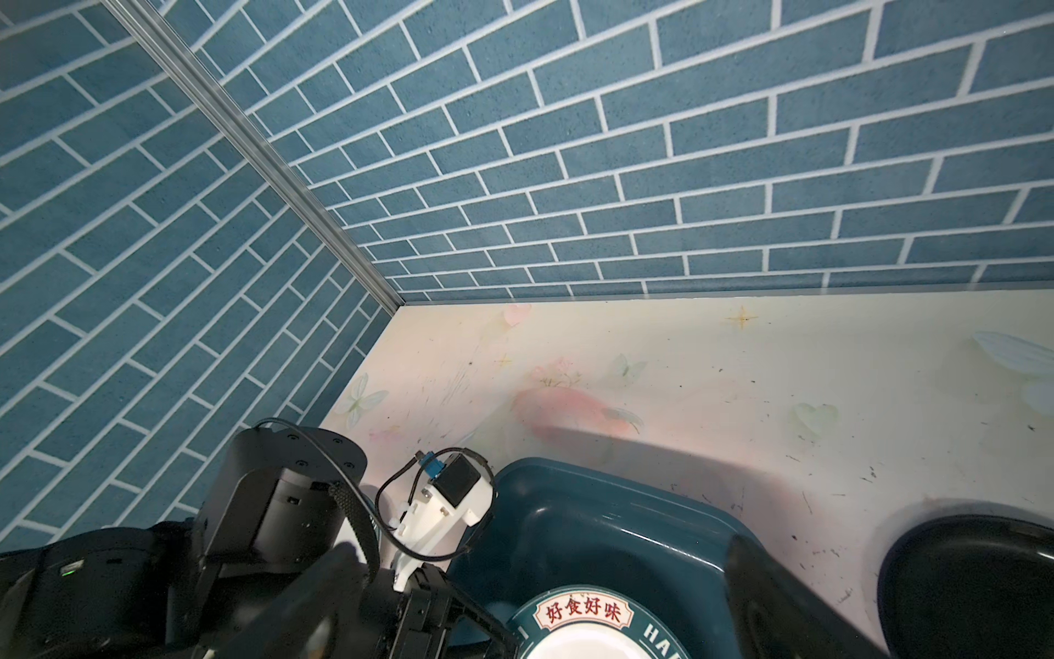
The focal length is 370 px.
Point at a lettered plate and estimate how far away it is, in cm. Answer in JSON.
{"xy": [579, 621], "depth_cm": 29.5}
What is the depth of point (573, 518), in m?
0.383
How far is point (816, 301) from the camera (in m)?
0.429
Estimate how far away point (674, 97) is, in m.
0.362
